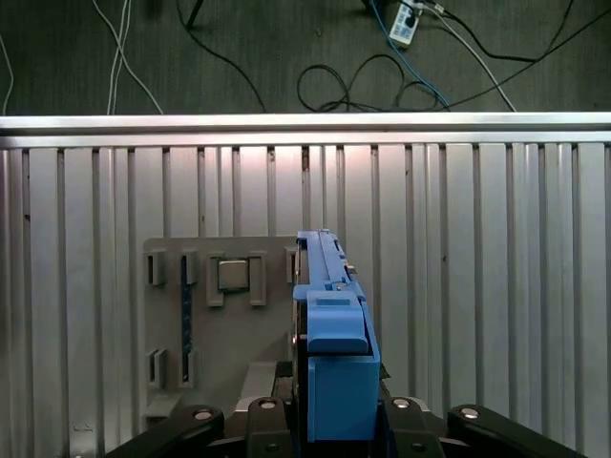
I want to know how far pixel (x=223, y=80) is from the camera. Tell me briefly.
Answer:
127.4 centimeters or so.
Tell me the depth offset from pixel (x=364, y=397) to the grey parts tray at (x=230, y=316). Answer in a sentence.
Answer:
The grey parts tray at (x=230, y=316) is 31.6 centimeters farther back.
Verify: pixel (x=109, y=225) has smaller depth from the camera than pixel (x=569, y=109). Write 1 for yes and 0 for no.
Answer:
1
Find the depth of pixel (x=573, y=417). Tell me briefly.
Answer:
Roughly 44.4 centimeters from the viewpoint.
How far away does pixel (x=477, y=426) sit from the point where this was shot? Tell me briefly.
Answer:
Approximately 10.3 centimeters.
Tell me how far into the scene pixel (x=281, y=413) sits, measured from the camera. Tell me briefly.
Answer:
10.5 centimeters, roughly.
